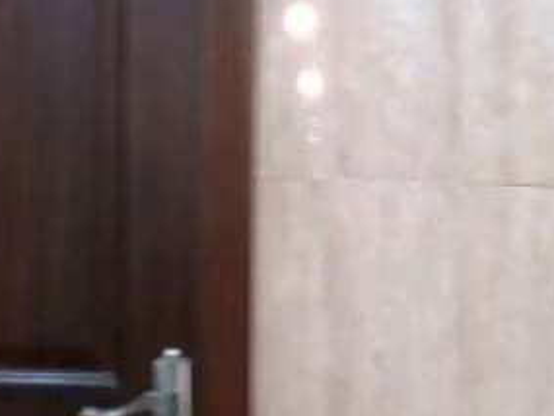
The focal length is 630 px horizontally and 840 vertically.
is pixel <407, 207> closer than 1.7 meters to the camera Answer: Yes
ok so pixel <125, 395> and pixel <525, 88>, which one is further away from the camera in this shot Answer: Pixel <125, 395>
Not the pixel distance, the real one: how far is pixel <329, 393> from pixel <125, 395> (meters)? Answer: Approx. 0.296 meters
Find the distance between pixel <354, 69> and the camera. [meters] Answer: Approx. 0.781 meters
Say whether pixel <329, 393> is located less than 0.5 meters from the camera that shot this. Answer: No
